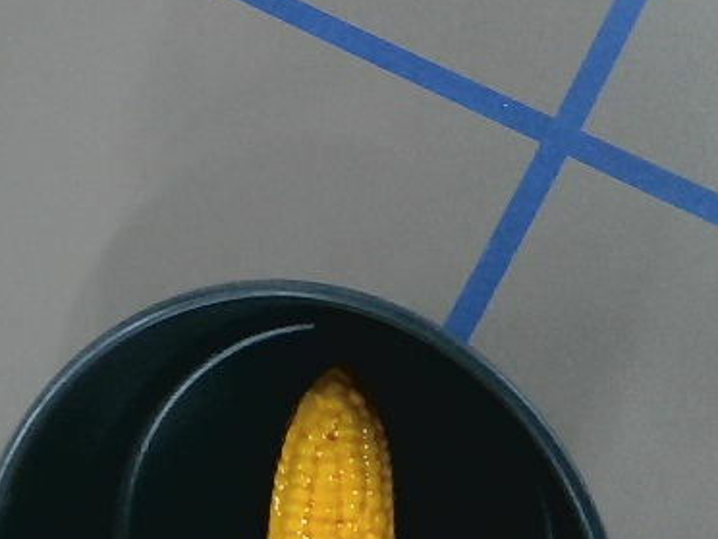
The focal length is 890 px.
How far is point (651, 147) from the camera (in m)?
0.31
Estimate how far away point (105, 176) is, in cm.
35.4
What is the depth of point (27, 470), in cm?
25.5
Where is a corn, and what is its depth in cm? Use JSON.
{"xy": [332, 505], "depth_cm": 27.2}
